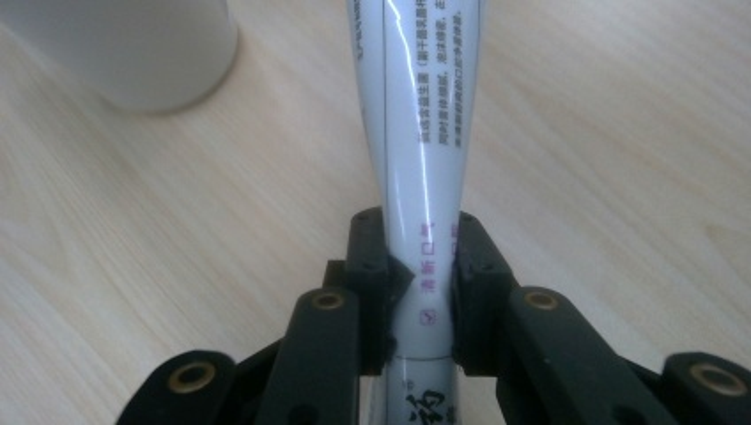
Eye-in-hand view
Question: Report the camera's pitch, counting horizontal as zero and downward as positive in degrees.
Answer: 77

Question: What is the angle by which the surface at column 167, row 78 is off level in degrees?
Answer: 89

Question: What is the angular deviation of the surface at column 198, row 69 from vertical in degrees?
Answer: 1

